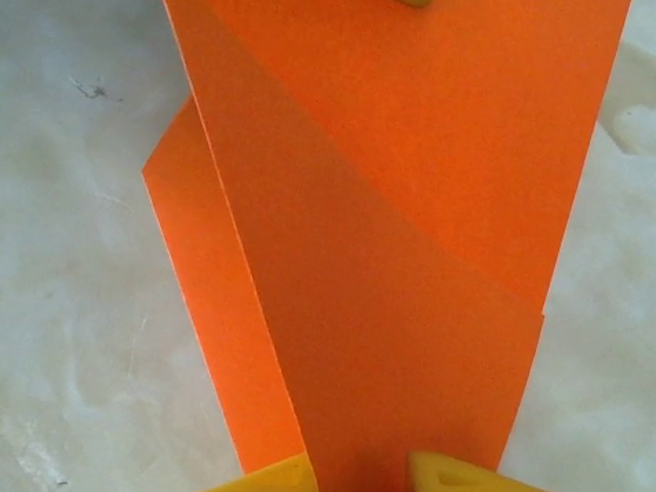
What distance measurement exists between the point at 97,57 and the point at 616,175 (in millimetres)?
135

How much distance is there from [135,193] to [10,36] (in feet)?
0.20

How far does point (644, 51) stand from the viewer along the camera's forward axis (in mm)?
136

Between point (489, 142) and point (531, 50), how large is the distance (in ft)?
0.08

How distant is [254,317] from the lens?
0.379 ft

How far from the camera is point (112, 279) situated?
125 millimetres

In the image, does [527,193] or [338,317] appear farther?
[527,193]

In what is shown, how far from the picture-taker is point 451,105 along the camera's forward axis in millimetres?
104

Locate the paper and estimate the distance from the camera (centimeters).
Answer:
(397, 212), 9.8 centimeters

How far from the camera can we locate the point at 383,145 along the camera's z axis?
9.8cm

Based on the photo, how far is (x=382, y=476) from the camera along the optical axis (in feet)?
0.28

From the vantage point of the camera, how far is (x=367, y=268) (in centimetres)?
9.1

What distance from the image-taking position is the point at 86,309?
0.403 feet

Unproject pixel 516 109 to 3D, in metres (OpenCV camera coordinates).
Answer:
(0.039, -0.028, 0.111)

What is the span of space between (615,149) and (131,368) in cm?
12.2

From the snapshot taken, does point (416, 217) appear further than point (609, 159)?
No

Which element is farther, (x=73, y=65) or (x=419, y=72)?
(x=73, y=65)

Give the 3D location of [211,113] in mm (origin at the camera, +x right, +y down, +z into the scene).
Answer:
(-17, -19, 81)
